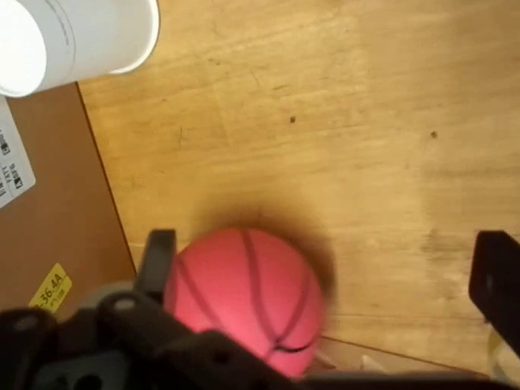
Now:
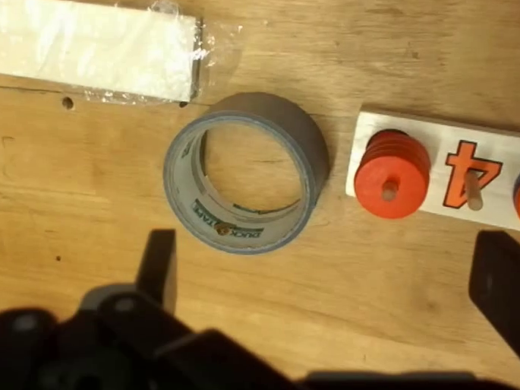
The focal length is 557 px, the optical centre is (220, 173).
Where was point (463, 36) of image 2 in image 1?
out of view
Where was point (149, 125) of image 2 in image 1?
out of view
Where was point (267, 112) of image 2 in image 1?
out of view
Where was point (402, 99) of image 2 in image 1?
out of view
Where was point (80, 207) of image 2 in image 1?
[316, 42]
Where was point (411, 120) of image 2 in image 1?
out of view
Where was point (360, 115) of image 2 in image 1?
out of view
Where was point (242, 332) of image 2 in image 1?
out of view
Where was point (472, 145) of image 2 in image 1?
out of view
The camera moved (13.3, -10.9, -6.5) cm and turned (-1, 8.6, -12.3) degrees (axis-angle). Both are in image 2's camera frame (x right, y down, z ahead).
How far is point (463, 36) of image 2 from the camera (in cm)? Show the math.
Same point in image 1: out of view, so can't triangulate
Depth ≈ 30.7 cm
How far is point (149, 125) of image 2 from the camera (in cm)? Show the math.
Same point in image 1: out of view, so can't triangulate
Depth ≈ 38.7 cm
